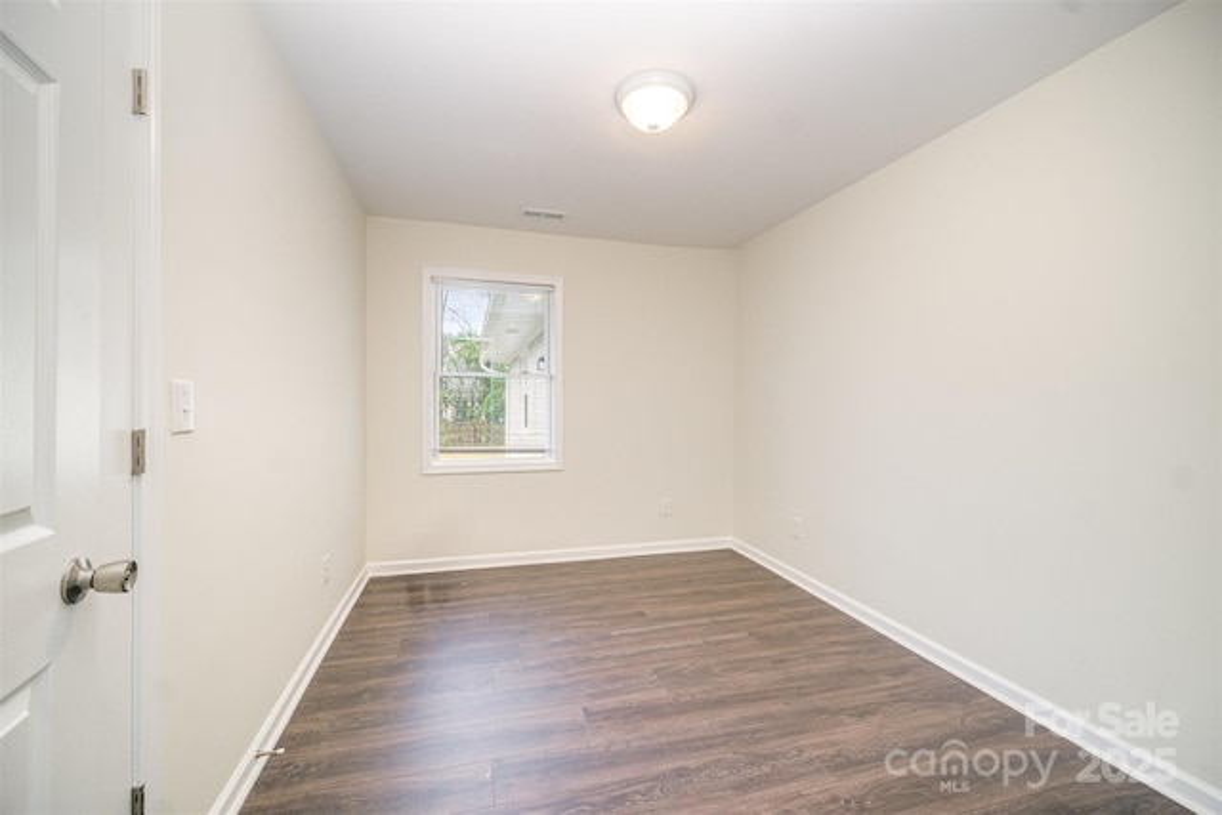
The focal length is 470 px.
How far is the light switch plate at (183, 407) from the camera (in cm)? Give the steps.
Opposite edges: (182, 379), (182, 434)
Physical size ≈ 13.5 cm
Size in the image = 434 - 379 = 55 px
Depth = focal length * physical size / size in the image = 470 * 13.5 / 55 = 115.4 cm
